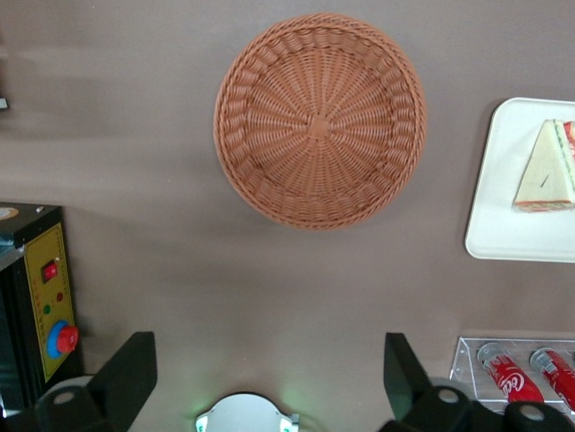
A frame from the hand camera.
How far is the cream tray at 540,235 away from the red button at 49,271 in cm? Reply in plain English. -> They're about 79.4 cm apart.
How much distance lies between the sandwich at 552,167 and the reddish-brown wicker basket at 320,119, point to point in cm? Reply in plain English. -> Roughly 34.8 cm.
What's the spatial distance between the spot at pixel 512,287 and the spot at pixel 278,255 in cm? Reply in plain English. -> The distance is about 42.4 cm.
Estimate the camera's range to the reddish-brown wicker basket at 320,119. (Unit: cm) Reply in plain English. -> Depth: 56.7 cm.
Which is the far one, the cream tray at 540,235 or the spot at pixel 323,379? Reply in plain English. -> Farther: the spot at pixel 323,379
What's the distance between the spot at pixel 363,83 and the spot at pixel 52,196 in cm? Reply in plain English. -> The distance is about 50.9 cm.
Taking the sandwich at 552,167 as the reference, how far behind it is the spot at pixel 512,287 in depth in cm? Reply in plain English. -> It's 13.0 cm farther away.
